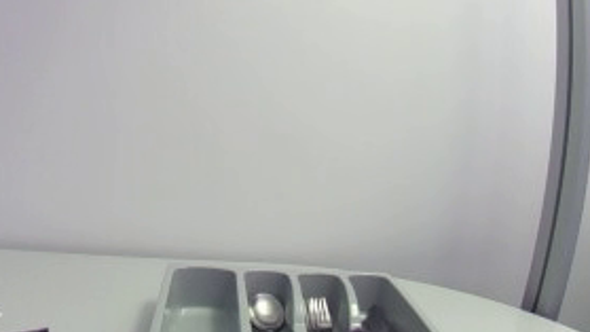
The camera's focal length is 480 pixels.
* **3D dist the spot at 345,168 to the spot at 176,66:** 331 mm
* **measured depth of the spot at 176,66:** 750 mm
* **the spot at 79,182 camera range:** 738 mm
